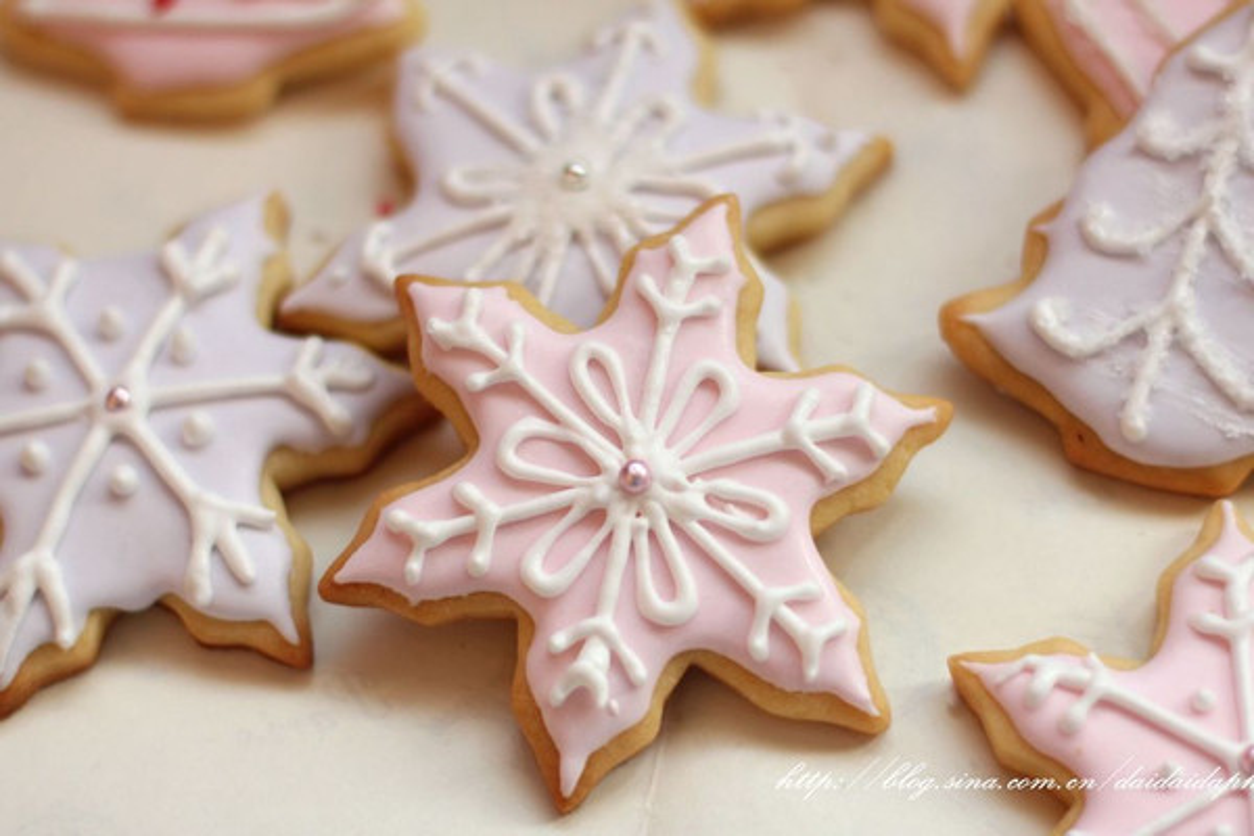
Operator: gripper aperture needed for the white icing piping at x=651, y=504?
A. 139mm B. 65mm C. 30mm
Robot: B. 65mm
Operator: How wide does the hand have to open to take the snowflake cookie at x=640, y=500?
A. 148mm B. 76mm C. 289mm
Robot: B. 76mm
